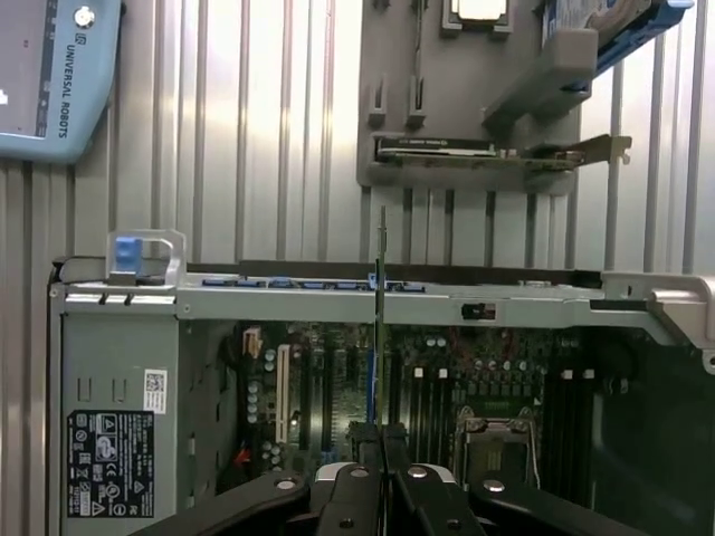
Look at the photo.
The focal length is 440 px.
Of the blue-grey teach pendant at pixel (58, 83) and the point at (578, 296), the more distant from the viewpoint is the blue-grey teach pendant at pixel (58, 83).
